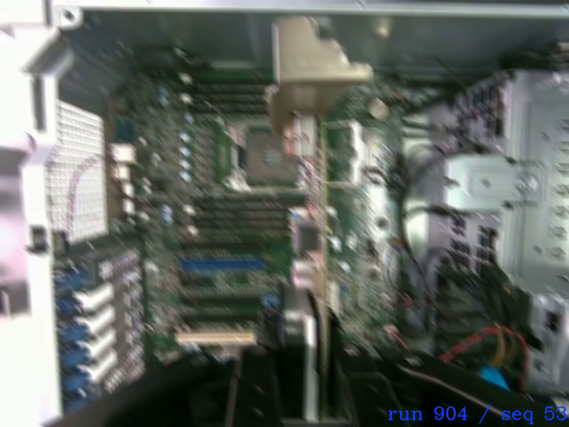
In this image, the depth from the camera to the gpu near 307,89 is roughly 10.0 centimeters.
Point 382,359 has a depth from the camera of 10.6 centimeters.
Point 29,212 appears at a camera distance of 22.9 centimeters.
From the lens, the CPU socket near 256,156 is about 37.5 centimeters away.
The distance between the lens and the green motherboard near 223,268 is 38.6 centimeters.
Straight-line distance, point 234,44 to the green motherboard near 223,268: 22.3 centimeters.
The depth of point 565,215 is 30.9 centimeters.
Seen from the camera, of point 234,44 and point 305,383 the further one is point 234,44.
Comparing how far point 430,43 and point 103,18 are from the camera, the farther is point 430,43.
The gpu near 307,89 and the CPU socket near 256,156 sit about 27.9 centimeters from each other.
